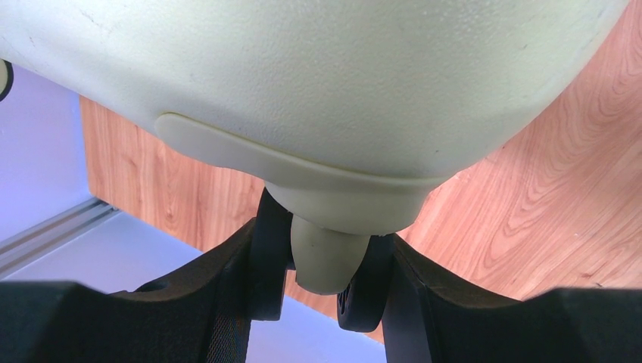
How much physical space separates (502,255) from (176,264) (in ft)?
1.458

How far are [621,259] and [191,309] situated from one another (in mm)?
369

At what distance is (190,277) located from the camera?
0.082 metres

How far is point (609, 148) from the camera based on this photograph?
256 mm

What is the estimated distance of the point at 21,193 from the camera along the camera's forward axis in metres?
0.411

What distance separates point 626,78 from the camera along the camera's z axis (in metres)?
0.234

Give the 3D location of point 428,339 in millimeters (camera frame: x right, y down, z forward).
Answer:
(23, 35, 73)

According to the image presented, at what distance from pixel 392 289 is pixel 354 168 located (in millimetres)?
59

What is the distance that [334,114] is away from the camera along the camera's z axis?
0.061 meters

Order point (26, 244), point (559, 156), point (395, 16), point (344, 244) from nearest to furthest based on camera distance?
1. point (395, 16)
2. point (344, 244)
3. point (559, 156)
4. point (26, 244)

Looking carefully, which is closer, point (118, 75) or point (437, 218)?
point (118, 75)

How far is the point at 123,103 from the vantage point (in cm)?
7.0

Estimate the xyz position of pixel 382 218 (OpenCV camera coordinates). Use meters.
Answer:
(0.014, 0.009, 0.084)

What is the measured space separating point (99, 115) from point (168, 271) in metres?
0.237

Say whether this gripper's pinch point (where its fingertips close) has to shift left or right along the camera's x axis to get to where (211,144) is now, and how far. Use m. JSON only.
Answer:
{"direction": "left", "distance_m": 0.025}

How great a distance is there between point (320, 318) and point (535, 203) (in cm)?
32.5

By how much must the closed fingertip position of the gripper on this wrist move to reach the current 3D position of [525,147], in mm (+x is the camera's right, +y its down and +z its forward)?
(169, -51, 126)

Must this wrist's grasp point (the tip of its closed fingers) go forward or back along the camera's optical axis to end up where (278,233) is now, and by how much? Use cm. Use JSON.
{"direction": "back", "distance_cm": 4.4}

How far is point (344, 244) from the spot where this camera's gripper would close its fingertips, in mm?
53

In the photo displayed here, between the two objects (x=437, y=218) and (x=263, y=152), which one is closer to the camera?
(x=263, y=152)

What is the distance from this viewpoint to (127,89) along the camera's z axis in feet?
0.217

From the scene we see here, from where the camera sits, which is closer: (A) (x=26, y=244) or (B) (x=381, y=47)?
(B) (x=381, y=47)

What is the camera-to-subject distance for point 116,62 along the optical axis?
0.062 metres

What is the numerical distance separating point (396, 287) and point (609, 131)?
258 mm

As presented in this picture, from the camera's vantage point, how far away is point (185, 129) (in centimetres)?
7.0

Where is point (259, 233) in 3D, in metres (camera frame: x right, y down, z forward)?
(-0.022, 0.016, 0.107)

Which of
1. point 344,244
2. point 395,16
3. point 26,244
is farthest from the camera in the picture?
point 26,244
